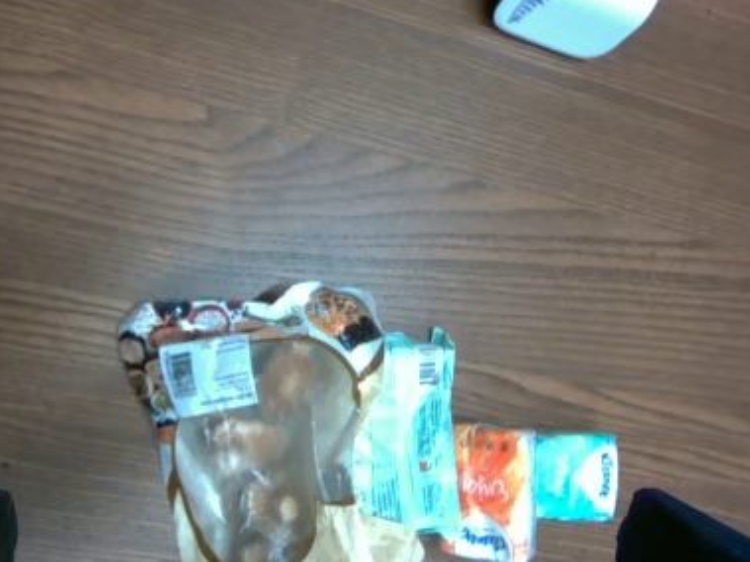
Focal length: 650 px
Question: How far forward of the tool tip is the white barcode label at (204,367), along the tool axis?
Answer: 21 cm.

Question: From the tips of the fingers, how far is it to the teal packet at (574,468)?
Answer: 36 cm.

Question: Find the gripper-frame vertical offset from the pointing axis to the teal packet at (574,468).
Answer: Down by 20 cm.

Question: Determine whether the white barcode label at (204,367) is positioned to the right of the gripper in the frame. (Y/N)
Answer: N.

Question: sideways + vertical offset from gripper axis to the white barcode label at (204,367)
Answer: Left by 6 cm, down by 11 cm.

